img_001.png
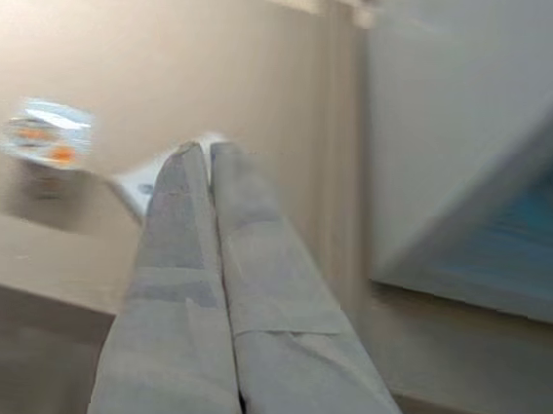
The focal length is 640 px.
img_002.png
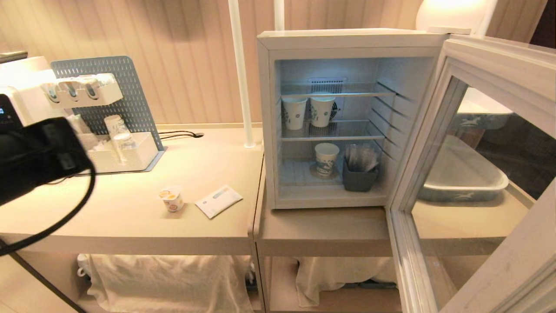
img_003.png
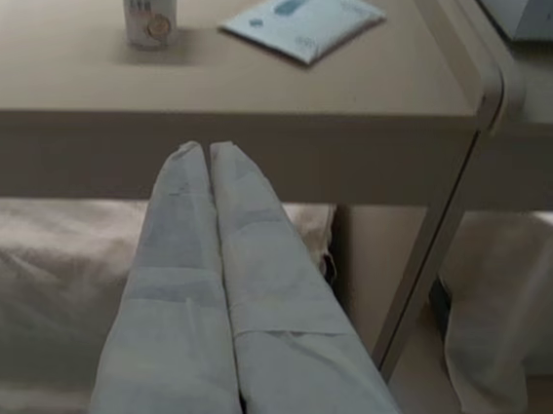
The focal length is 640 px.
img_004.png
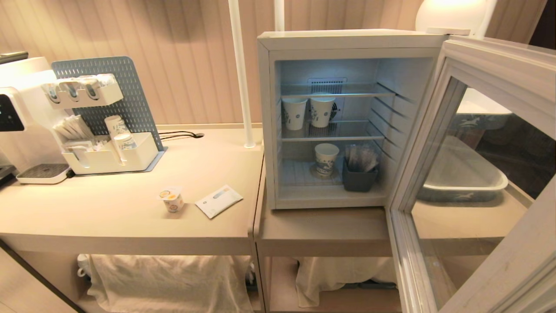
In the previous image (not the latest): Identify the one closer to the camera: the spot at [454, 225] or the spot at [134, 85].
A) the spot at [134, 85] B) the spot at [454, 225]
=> A
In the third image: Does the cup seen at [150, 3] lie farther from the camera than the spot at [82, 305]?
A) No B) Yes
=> A
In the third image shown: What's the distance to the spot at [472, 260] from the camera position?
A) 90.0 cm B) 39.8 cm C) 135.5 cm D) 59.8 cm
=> A
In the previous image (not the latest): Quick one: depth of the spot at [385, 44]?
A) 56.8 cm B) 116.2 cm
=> A
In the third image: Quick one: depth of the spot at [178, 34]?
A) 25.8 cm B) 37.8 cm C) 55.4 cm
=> C
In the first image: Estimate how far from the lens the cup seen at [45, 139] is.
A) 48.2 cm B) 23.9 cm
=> A
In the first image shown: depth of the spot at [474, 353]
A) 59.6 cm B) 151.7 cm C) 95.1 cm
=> A
